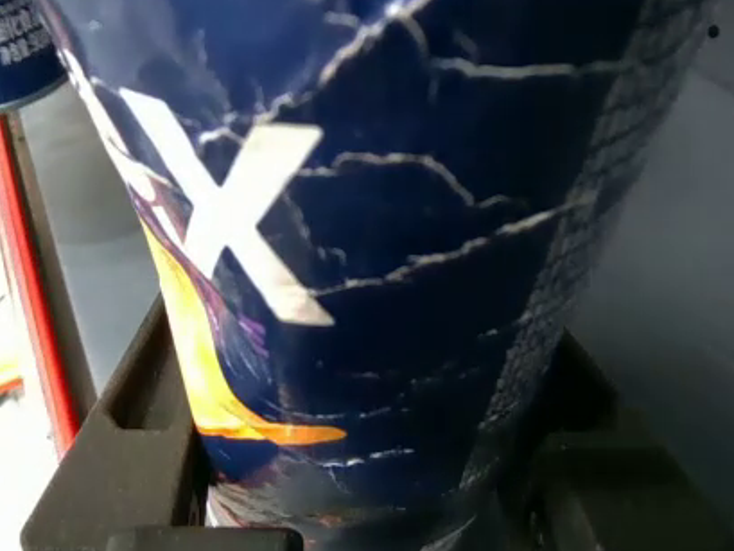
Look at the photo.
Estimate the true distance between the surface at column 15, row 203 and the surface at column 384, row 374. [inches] 11.1
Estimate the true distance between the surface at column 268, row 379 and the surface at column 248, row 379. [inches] 0.1
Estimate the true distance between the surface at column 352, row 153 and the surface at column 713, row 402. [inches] 7.7
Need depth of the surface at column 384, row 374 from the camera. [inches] 2.4
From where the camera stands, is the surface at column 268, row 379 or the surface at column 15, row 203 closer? surface at column 268, row 379
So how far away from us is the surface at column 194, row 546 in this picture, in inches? 2.6
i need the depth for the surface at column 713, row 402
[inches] 7.7
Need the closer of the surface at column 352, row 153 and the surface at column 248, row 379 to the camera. surface at column 352, row 153
